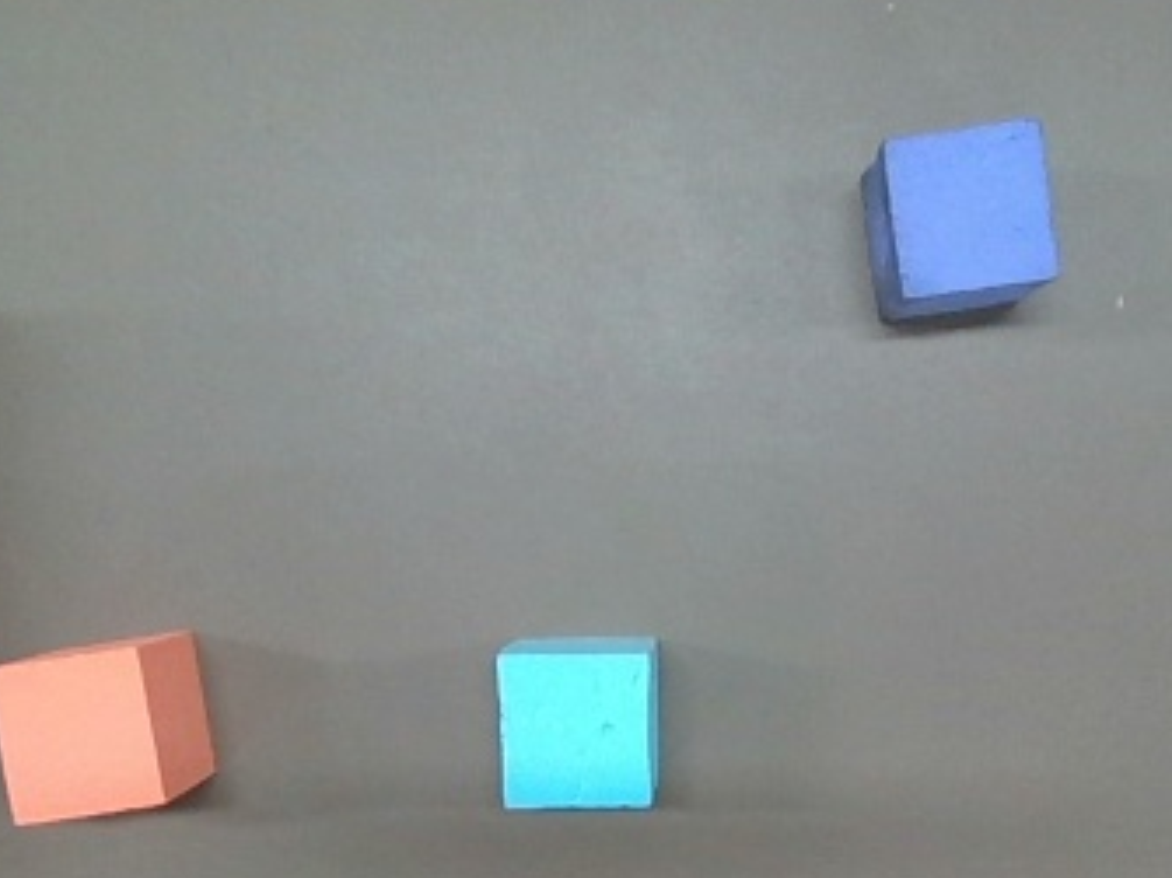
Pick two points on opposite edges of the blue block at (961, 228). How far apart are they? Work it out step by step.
Actual size ≈ 6.5 cm
Opposite edges: (948, 132), (972, 309)
Apparent size = √((972 - 948)² + (309 - 132)²) = 179 px
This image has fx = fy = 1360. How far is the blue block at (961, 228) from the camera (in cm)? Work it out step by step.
Distance from the camera = focal length · actual size / apparent size = 1360 · 6.5 / 179 = 49.4 cm
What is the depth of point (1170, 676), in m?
0.58
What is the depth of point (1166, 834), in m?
0.58
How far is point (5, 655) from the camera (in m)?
0.58
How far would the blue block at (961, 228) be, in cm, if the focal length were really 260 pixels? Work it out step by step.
Distance from the camera = focal length · actual size / apparent size = 260 · 6.5 / 179 = 9.4 cm
